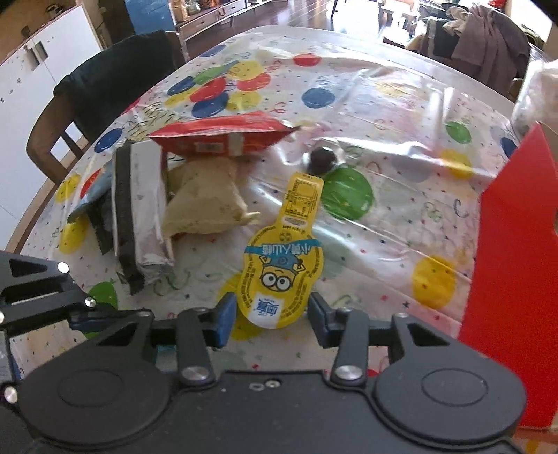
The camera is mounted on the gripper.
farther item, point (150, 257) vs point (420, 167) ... Point (420, 167).
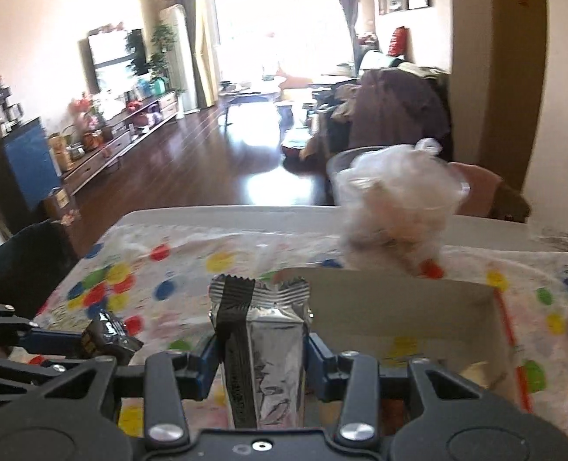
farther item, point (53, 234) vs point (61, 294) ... Point (53, 234).
